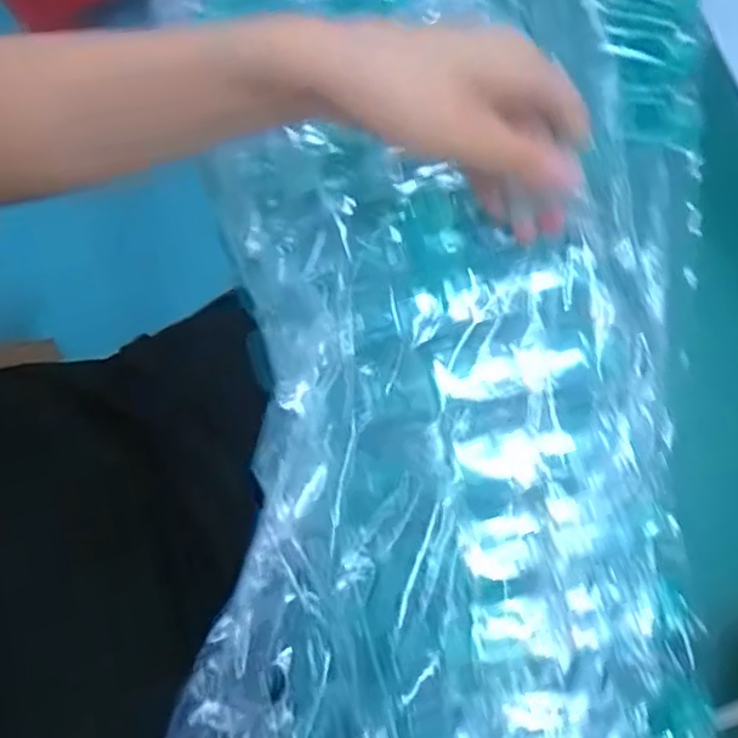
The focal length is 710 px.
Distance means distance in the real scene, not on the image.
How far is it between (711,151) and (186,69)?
0.918 feet

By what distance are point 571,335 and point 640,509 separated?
9.3cm

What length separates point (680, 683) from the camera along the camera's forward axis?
1.092 feet

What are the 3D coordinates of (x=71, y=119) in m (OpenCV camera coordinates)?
(-0.129, -0.112, 0.322)

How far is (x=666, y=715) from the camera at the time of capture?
33.3 centimetres

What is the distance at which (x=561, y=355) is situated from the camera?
14.58 inches

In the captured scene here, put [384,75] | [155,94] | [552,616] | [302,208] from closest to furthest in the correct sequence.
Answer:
[384,75] < [155,94] < [552,616] < [302,208]

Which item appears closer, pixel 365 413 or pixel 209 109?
pixel 209 109

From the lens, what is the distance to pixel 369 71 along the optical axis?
0.28m

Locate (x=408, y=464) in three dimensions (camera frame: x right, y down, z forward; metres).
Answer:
(0.022, 0.045, 0.364)

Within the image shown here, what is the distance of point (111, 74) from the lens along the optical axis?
30.2cm

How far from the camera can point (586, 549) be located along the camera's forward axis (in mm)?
350

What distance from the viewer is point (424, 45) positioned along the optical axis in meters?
0.27

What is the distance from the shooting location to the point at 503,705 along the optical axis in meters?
0.34

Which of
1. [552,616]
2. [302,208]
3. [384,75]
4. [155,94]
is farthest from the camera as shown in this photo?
[302,208]

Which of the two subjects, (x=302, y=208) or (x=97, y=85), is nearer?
(x=97, y=85)

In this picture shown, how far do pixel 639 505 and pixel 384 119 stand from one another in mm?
224

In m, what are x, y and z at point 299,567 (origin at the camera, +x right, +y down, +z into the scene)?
(-0.030, 0.090, 0.357)

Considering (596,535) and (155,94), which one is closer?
(155,94)

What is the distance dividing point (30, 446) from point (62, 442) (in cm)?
1.4

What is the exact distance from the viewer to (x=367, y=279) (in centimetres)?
38.1

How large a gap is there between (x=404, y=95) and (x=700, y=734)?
0.31 meters

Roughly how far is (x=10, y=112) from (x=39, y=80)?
0.075 feet
